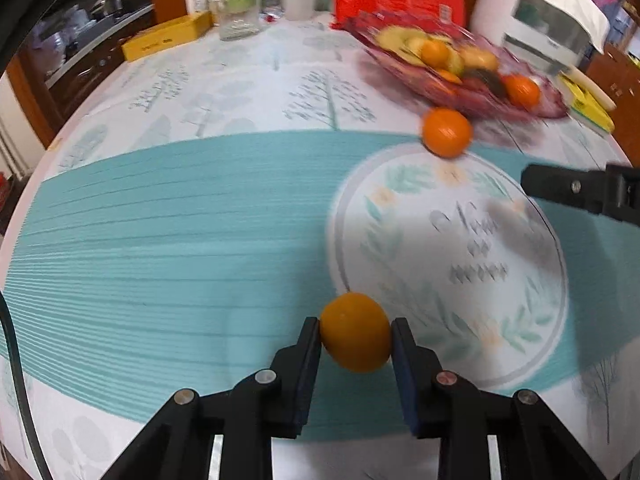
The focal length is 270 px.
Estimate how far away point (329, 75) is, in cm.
26.9
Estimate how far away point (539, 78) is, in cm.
24.7
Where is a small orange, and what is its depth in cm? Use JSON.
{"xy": [355, 332], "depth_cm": 10.9}
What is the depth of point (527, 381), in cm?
14.2
